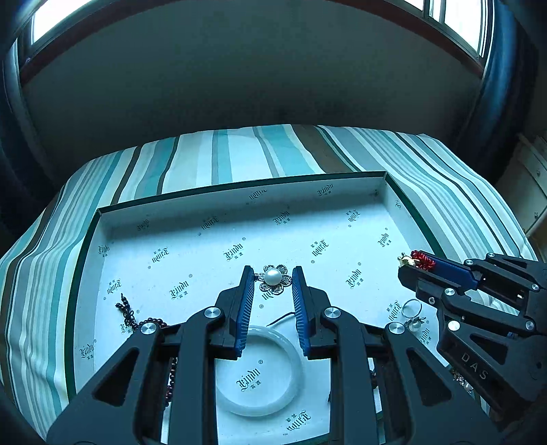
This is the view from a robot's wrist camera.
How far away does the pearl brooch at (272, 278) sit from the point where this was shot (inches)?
I'd estimate 6 inches.
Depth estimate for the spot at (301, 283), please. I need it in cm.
10 centimetres, roughly.
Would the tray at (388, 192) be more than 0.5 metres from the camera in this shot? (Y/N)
N
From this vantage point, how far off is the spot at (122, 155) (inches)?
Roughly 13 inches.
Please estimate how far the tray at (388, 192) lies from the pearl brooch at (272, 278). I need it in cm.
Roughly 16 centimetres.
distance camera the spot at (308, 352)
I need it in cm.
Approximately 6 centimetres.
